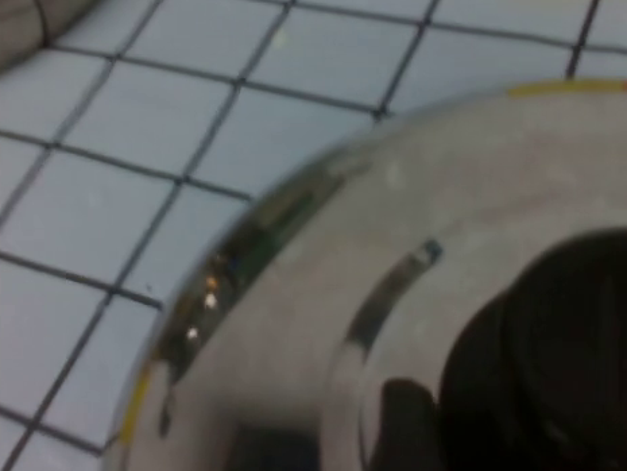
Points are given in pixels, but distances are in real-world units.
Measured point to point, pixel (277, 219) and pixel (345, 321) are 0.035m apart.
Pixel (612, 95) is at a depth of 0.192m.
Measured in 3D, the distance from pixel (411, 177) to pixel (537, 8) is 0.100m.
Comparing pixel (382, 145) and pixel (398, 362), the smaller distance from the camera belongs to pixel (398, 362).
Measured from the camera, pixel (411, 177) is 0.196m away.
